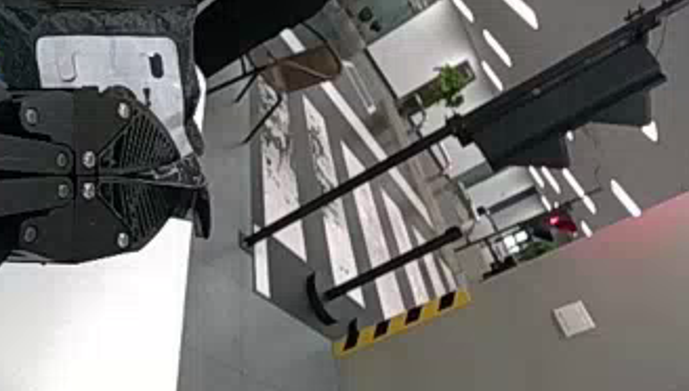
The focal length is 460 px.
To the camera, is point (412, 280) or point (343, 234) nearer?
point (343, 234)

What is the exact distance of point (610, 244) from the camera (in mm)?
2086

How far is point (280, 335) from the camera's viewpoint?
2140 mm

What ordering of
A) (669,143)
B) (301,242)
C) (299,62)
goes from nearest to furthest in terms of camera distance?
(299,62) < (301,242) < (669,143)

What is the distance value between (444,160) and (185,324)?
653.5cm

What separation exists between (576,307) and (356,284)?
1118 mm

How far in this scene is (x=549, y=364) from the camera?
195.0 centimetres

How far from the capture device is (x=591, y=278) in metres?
2.05

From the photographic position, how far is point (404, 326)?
7.794 feet

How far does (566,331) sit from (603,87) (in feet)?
3.31

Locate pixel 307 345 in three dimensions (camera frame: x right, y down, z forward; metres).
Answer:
(-0.188, 0.751, 2.314)

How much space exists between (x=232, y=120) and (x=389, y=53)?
4.71 metres

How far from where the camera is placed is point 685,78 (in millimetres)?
3329

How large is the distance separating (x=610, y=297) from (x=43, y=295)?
2117 millimetres

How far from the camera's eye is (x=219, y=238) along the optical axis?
2072 millimetres

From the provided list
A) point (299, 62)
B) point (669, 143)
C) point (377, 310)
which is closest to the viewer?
point (299, 62)

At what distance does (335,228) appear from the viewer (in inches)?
137.66

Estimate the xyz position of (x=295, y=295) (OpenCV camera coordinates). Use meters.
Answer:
(-0.267, 0.529, 2.448)

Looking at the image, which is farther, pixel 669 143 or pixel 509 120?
pixel 669 143

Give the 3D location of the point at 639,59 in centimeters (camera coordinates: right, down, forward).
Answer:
(110.1, -50.9, 172.7)

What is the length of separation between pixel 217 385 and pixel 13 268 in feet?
4.58

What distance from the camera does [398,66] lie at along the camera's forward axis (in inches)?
274.88

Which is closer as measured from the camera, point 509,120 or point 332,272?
point 509,120
